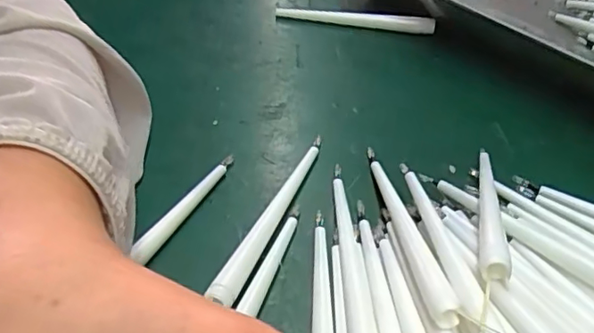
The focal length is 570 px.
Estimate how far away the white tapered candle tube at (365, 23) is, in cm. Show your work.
Edges: (275, 15), (435, 27)
Real size ≈ 11.5 cm
Size in the image = sqrt((435 - 275)^2 + (27 - 15)^2) = 160 px
Distance = focal length * real size / size in the image = 570 * 11.5 / 160 = 41.0 cm
